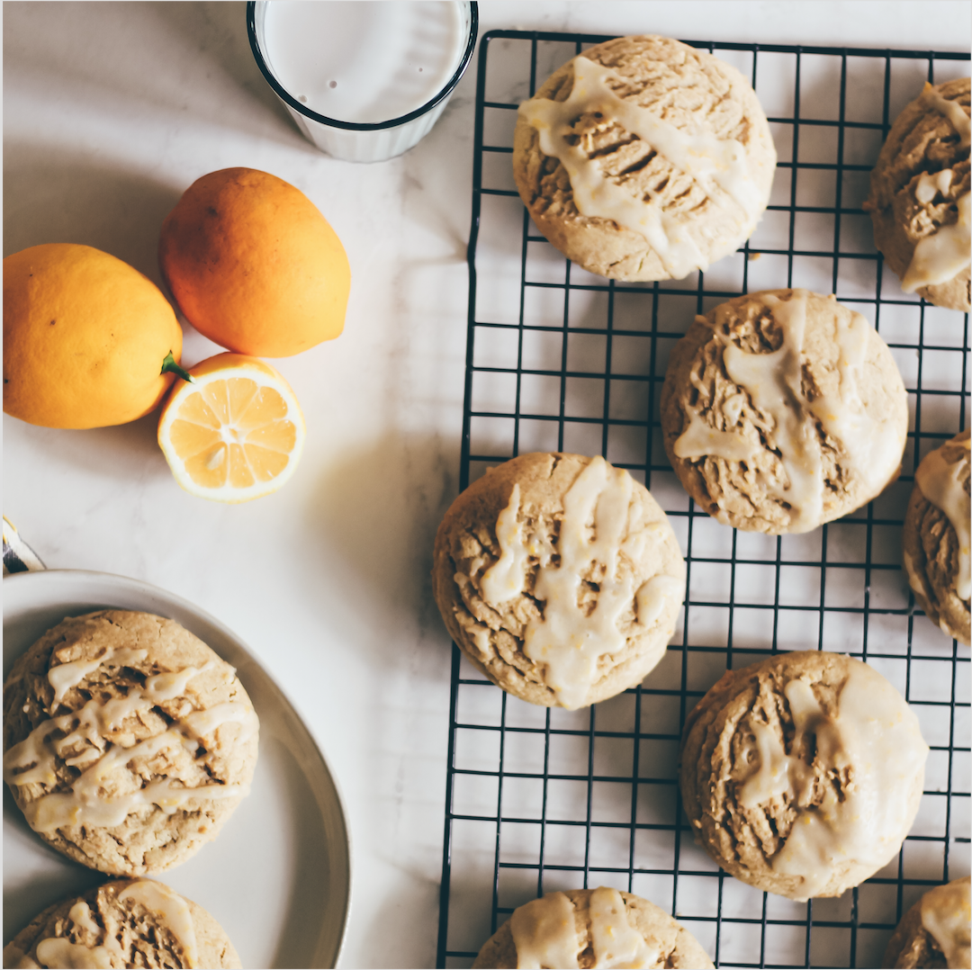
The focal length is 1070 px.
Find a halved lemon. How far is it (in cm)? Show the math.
Position in the image: (232, 429)
Opposite edges: (217, 499), (246, 355)
Apparent size = √((246 - 217)² + (499 - 355)²) = 147 px
Real size ≈ 4.8 cm
Distance = focal length × real size / apparent size = 1070 × 4.8 / 147 = 34.9 cm
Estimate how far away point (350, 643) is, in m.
0.378
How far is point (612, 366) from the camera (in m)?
0.379
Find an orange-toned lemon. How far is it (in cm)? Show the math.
Position in the image: (254, 264)
Opposite edges: (184, 195), (331, 337)
Apparent size = √((331 - 184)² + (337 - 195)²) = 204 px
Real size ≈ 6.5 cm
Distance = focal length × real size / apparent size = 1070 × 6.5 / 204 = 34.1 cm
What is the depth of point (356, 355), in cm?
38.0
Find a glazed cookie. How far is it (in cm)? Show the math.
Position in the image: (643, 159)
Opposite edges: (513, 149), (774, 169)
Apparent size = √((774 - 513)² + (169 - 149)²) = 262 px
Real size ≈ 8.5 cm
Distance = focal length × real size / apparent size = 1070 × 8.5 / 262 = 34.7 cm
